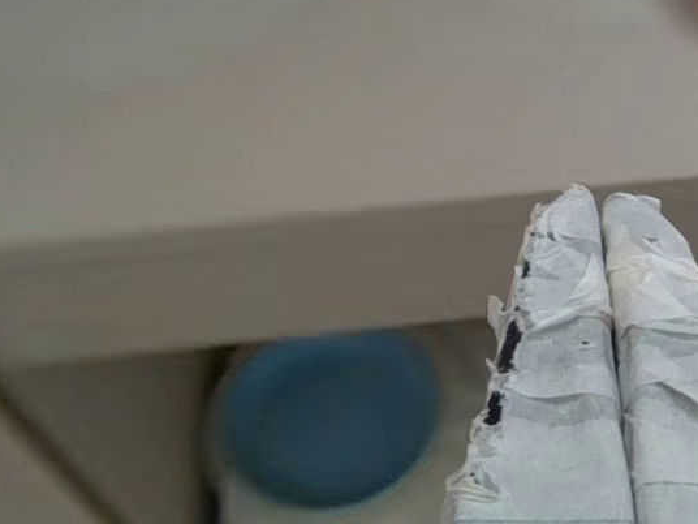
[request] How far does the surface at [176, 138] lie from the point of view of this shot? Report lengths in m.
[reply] In this image, the depth of the surface at [176, 138] is roughly 0.445 meters.
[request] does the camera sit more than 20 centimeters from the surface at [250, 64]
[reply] Yes
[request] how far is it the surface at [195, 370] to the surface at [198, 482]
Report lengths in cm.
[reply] The vector from the surface at [195, 370] to the surface at [198, 482] has a length of 9.5 centimeters.
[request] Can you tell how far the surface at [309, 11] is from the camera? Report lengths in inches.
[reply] In this image, the depth of the surface at [309, 11] is roughly 19.8 inches.
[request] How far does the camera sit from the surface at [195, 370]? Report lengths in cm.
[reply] The surface at [195, 370] is at a depth of 77.5 centimeters.
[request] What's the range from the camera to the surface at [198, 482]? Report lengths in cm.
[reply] From the viewpoint of this photo, the surface at [198, 482] is 75.6 centimeters away.
